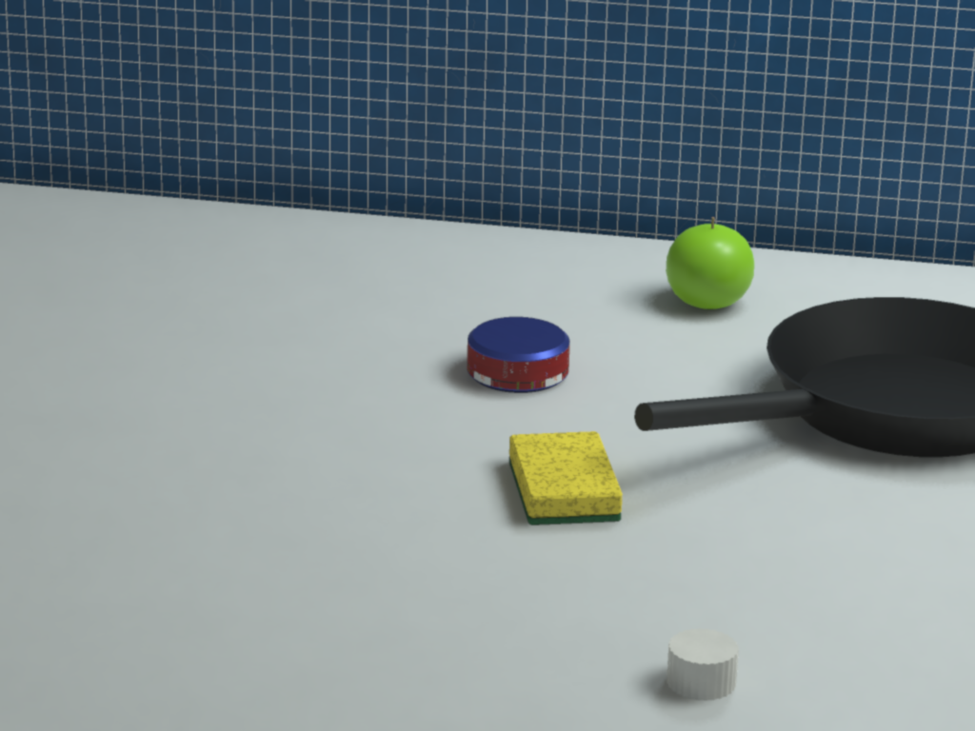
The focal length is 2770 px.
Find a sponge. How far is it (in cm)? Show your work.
Pixel: (565, 478)
Endpoints: (514, 480), (615, 475)
Apparent size = √((615 - 514)² + (480 - 475)²) = 101 px
Actual size ≈ 7.7 cm
Distance from the camera = focal length × actual size / apparent size = 2770 × 7.7 / 101 = 211.2 cm
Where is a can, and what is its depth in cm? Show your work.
Pixel: (518, 354)
Endpoints: (468, 352), (568, 356)
Apparent size = √((568 - 468)² + (356 - 352)²) = 100 px
Actual size ≈ 8.3 cm
Distance from the camera = focal length × actual size / apparent size = 2770 × 8.3 / 100 = 229.9 cm
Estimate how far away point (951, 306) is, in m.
2.345
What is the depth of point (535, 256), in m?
2.539
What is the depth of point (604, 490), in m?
2.062
